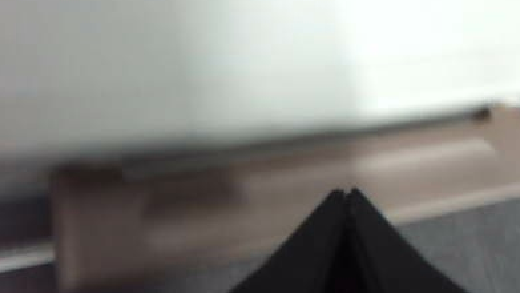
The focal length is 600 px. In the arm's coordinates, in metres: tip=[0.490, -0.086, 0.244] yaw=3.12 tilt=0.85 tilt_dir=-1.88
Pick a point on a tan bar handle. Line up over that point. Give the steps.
Tan bar handle: at (297, 199)
Spot straight below the gripper: (319, 253)
Error right in the picture ~ -0.003 m
Error up in the picture ~ 0.016 m
Picture right, in the arm's axes = (cos(yaw), sin(yaw)) = (cos(3.12), sin(3.12)) = (-1.000, 0.022)
Picture up, in the arm's axes = (-sin(yaw), cos(yaw)) = (-0.022, -1.000)
Move = error right * picture right + error up * picture up = -0.003 * (-1.000, 0.022) + 0.016 * (-0.022, -1.000) = (0.003, -0.016) m
New position = tip + move = (0.490, -0.086) + (0.003, -0.016) = (0.493, -0.102) m
Length of the move = sqrt(0.003**2 + (-0.016)**2) = 0.016 m
Lined up before moving (within 0.02 m)? 0.016 < 0.02, so yes
